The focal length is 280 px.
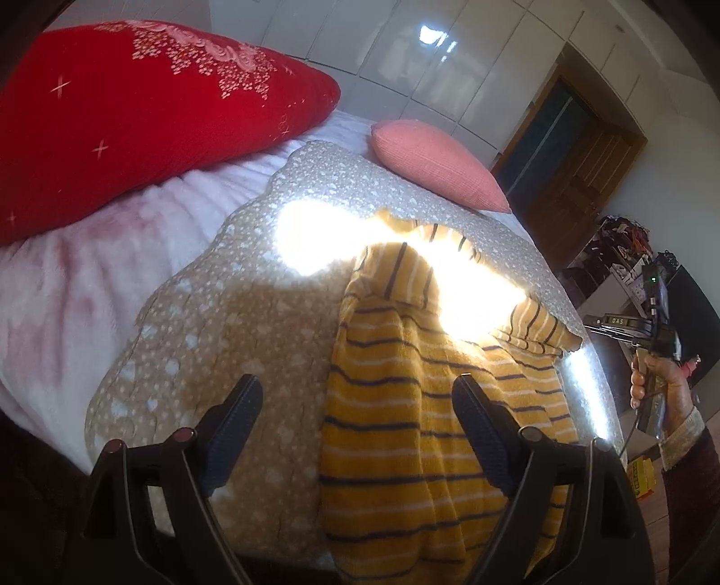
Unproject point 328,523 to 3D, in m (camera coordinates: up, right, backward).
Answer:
(-0.145, -0.019, -0.138)

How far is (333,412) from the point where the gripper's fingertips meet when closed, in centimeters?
8.0

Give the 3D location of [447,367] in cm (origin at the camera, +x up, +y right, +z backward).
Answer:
(-6.5, 8.9, -25.9)

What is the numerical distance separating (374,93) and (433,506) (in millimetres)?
2284

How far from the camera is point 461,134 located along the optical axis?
1.816m

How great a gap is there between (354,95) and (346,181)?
1786 millimetres

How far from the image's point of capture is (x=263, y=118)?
0.368m

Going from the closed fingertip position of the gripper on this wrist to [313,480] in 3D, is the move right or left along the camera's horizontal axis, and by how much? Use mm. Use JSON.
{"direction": "left", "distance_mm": 30}

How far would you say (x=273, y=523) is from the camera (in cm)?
13.7

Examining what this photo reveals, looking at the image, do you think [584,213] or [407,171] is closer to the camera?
[407,171]

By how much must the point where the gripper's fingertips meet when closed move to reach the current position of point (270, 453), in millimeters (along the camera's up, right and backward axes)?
(-70, -60, -33)

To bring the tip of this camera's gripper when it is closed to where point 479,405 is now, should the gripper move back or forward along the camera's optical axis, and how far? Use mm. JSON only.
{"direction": "back", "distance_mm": 44}

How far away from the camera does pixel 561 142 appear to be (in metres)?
2.215

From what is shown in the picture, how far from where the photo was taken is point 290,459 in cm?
16.6

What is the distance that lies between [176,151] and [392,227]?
31.9 cm

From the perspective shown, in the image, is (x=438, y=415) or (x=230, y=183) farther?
(x=230, y=183)

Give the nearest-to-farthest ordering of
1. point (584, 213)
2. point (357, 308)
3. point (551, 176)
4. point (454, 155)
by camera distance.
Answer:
1. point (357, 308)
2. point (454, 155)
3. point (584, 213)
4. point (551, 176)

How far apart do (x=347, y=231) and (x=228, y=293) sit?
20.1cm

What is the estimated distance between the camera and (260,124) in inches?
14.60

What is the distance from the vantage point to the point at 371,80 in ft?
5.179

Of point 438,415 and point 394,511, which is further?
point 438,415

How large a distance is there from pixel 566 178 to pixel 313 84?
314.9 centimetres

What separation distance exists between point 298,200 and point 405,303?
22.1 centimetres

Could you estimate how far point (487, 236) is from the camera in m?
0.628

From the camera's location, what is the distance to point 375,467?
17.0 centimetres

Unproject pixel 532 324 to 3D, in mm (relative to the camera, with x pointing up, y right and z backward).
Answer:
(-35, 271, -368)

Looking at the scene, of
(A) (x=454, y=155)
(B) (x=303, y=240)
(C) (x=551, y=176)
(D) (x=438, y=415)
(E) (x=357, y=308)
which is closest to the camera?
(D) (x=438, y=415)
